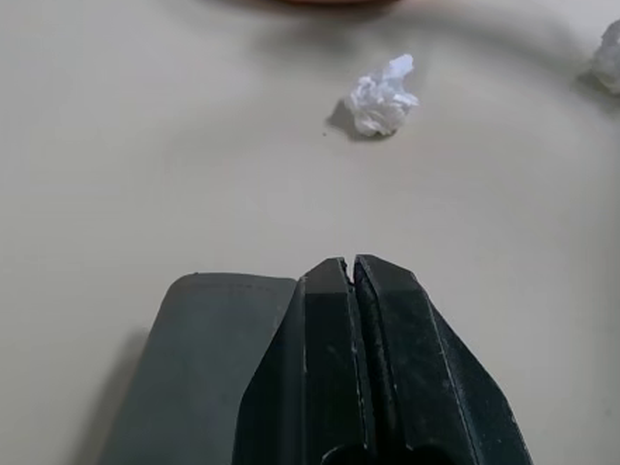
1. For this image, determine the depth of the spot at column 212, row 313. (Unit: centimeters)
17.8
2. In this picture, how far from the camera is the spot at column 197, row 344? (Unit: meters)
0.171
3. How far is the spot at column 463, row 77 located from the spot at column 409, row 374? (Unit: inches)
12.7
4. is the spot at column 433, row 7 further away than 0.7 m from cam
No.
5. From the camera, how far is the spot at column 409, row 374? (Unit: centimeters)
6.4
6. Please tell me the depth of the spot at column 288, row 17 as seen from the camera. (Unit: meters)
0.405
